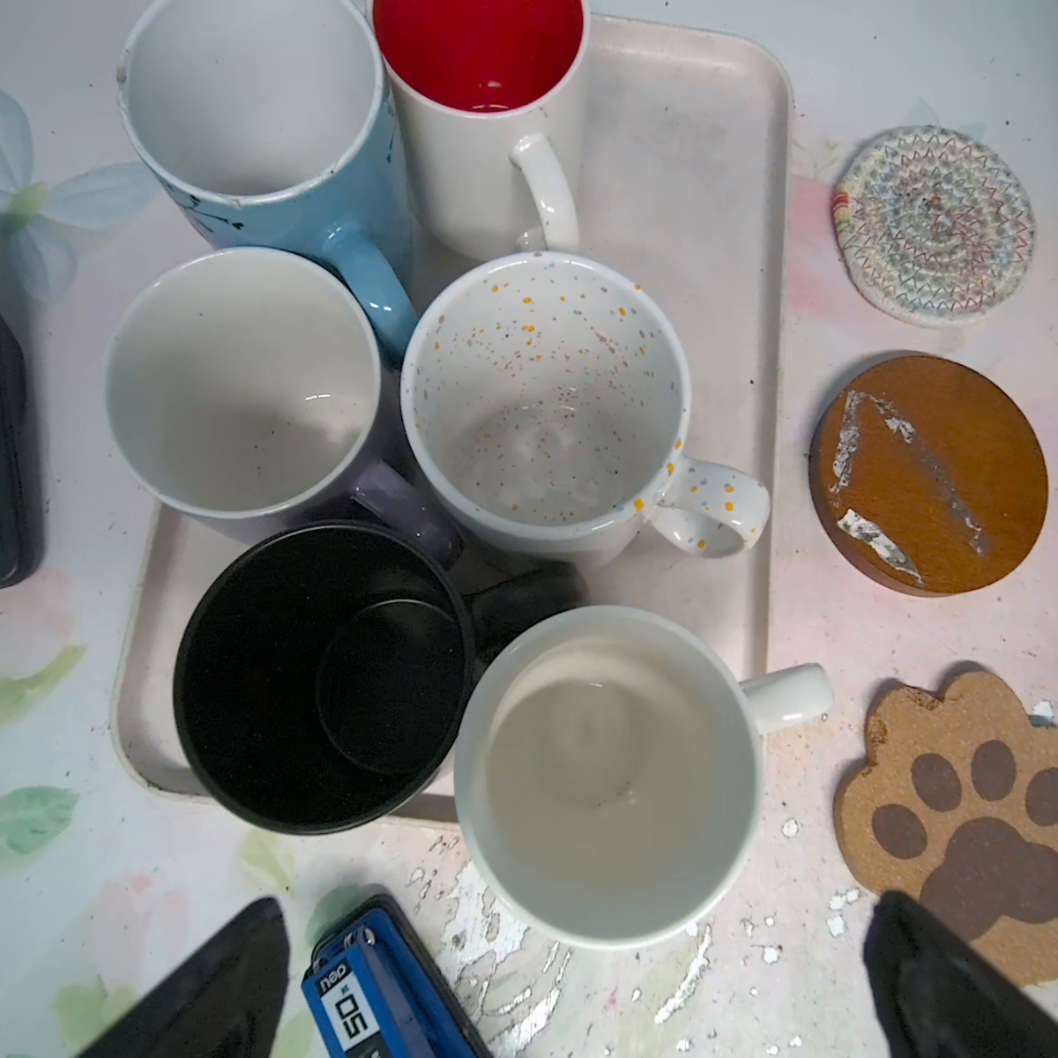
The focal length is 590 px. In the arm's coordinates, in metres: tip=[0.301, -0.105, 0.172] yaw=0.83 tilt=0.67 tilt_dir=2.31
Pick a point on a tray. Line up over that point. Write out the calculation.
Tray: pixel (688, 122)
Where the gripper would land: (541, 784)
Gap right in the picture ≈ 0.076 m
Gap up in the picture ≈ 0.317 m
Picture right, in the arm's axes = (cos(yaw), sin(yaw)) = (cos(0.83), sin(0.83)) = (0.675, 0.738)
Picture up, in the arm's axes = (-sin(yaw), cos(yaw)) = (-0.738, 0.675)
Move = gap right × picture right + gap up × picture up = 0.076 × (0.675, 0.738) + 0.317 × (-0.738, 0.675) = (-0.183, 0.270) m
Goal = tip + move = (0.301, -0.105) + (-0.183, 0.270) = (0.118, 0.165) m
Length of the move = √((-0.183)² + 0.270²) = 0.326 m
Lined up already (within 0.02 m)? 0.326 ≥ 0.02, so no
